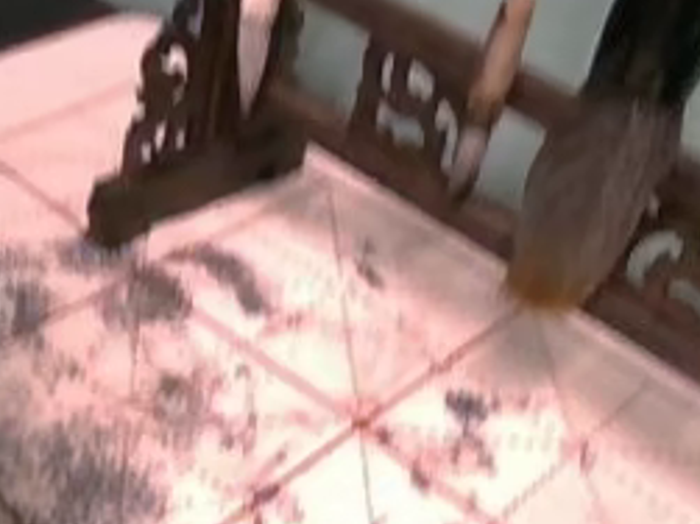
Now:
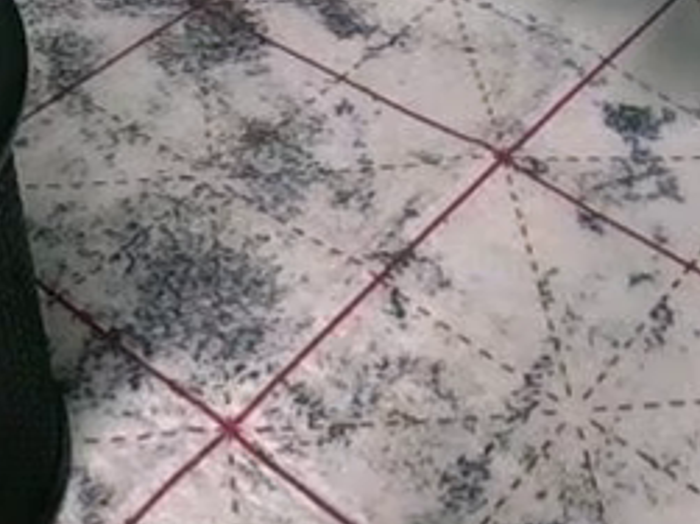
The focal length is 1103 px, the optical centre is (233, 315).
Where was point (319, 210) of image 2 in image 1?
[209, 447]
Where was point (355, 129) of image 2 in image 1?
[248, 387]
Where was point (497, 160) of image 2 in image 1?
[356, 424]
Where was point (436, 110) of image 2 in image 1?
[314, 379]
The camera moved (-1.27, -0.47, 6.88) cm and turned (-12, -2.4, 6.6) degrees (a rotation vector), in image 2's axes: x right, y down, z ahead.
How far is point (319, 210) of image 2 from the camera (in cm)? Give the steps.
Match in image 1: (209, 447)
Lens distortion: small
Corrected for the turn = (209, 447) rotated by (12, 2.4, -6.6) degrees = (257, 215)
Disparity in x = 257 − 319 = -62 px
Pixels from centre = 257 − 233 = 24 px
Depth = (focal length × move right − pixels from centre × move ahead) / disparity = (1103 × (-1.27) − 24 × 6.88) / (-62) = (-1400.81 − 165.12) / (-62) = -1565.93 / (-62) = 25.3 cm
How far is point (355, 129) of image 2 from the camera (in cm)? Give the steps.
Match in image 1: (248, 387)
Lens distortion: small
Corrected for the turn = (248, 387) rotated by (12, 2.4, -6.6) degrees = (289, 150)
Disparity in x = 289 − 355 = -66 px
Pixels from centre = 289 − 233 = 56 px
Depth = (focal length × move right − pixels from centre × move ahead) / disparity = (1103 × (-1.27) − 56 × 6.88) / (-66) = (-1400.81 − 385.28) / (-66) = -1786.09 / (-66) = 27.1 cm
